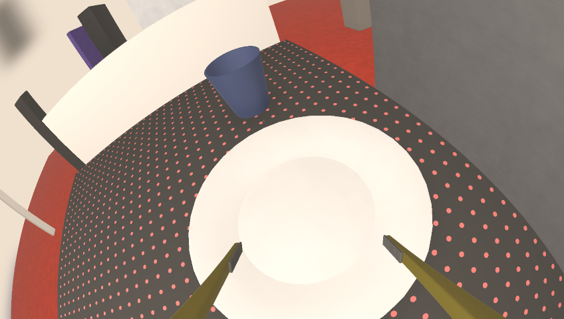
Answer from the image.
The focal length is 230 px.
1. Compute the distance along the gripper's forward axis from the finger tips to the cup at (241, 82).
Close to 187 millimeters.
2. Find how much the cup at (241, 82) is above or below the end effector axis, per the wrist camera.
Move 140 millimeters up.
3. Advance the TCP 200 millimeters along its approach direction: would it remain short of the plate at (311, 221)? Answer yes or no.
No.
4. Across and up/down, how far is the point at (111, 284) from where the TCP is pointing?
Translate 269 millimeters to the left and 143 millimeters down.
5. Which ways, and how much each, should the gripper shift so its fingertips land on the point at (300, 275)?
Move the gripper 3 millimeters to the left, 65 millimeters down and 74 millimeters forward.
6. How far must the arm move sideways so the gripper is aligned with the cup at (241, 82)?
Best guess: 81 millimeters to the left.
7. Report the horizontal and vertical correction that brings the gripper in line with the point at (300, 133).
Shift it 1 millimeter to the left and 67 millimeters up.
